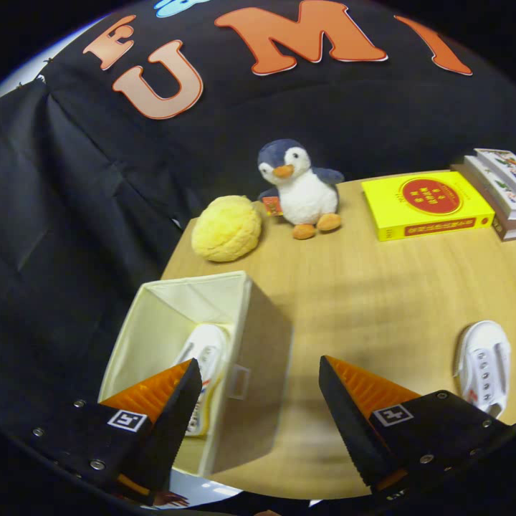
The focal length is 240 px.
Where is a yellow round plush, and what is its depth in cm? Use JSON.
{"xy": [226, 228], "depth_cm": 45.5}
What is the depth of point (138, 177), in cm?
76.7
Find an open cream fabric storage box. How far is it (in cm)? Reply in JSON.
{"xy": [163, 315], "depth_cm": 33.9}
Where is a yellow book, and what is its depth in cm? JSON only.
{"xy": [424, 203], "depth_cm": 35.4}
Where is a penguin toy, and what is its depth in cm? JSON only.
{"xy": [300, 188], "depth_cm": 41.6}
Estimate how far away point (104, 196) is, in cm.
72.4
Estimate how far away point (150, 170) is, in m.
0.768
